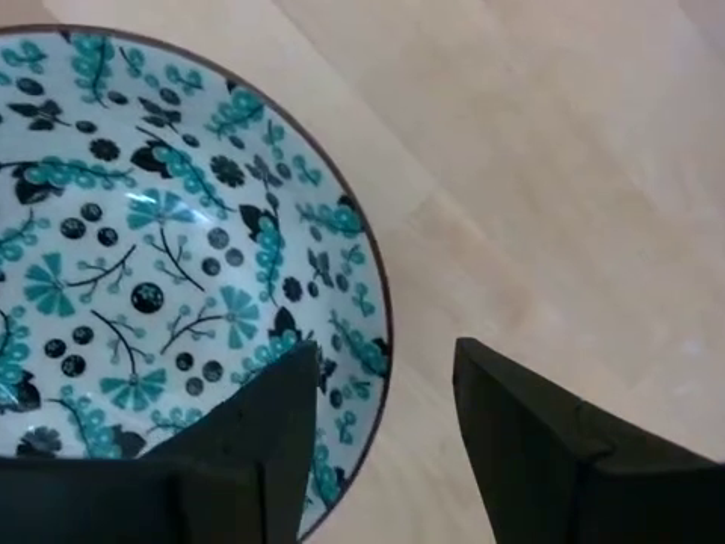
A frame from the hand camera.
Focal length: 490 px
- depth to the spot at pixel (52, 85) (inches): 4.2
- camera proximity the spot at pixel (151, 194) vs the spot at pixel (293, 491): spot at pixel (293, 491)
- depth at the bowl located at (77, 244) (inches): 5.3
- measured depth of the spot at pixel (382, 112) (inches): 5.8
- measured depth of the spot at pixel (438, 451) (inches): 6.5
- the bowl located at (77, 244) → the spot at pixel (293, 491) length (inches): 4.0
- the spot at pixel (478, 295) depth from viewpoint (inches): 6.3
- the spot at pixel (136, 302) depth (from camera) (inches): 5.6
